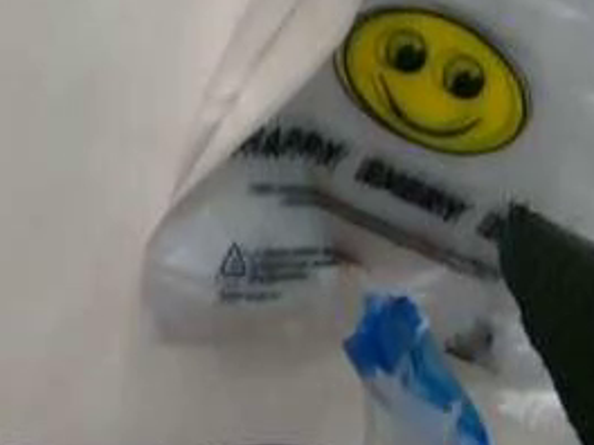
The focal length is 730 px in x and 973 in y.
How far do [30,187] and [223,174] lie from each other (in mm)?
128

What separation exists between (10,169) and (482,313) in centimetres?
32.3

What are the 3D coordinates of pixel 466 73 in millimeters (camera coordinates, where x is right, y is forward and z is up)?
(98, 464, 67)

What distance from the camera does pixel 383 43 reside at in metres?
0.460

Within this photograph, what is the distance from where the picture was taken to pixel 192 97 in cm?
45.9

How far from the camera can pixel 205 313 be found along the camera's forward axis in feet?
1.556

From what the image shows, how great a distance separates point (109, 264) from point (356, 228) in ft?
0.558

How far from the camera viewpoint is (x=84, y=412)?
1.813 ft

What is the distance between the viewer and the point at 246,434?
0.604 metres

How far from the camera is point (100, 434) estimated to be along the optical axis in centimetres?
56.8

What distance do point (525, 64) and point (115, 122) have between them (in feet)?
0.804

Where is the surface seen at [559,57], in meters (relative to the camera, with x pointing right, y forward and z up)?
(0.147, 0.459, 0.071)

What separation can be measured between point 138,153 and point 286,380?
19.5 centimetres

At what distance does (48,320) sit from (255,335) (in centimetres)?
14.9

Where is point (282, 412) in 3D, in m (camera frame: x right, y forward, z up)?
(-0.014, 0.598, -0.115)

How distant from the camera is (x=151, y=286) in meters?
0.449

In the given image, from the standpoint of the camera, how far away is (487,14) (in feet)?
1.489

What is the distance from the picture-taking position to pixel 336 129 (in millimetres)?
481
